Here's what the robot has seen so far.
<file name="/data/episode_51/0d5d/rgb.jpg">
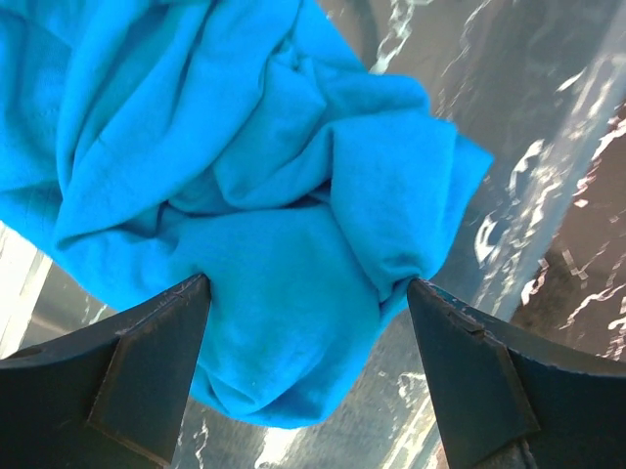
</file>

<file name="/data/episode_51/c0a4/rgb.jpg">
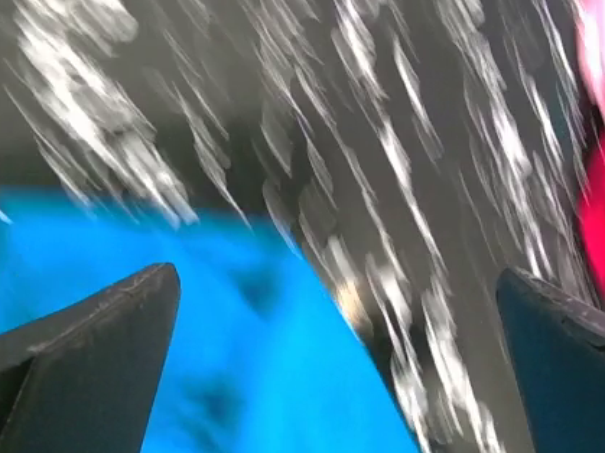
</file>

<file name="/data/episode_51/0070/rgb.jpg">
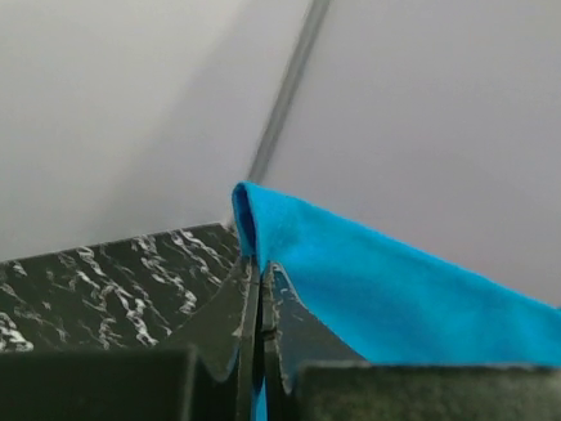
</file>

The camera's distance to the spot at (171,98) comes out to 36.9 inches.
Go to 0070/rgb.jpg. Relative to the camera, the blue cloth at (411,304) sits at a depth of 7.1 inches.
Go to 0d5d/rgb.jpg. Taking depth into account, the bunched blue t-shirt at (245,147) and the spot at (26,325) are 6.0 inches apart.
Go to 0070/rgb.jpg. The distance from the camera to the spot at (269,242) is 6.1 inches.
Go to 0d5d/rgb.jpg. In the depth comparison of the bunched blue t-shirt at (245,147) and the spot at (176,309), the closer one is the spot at (176,309).
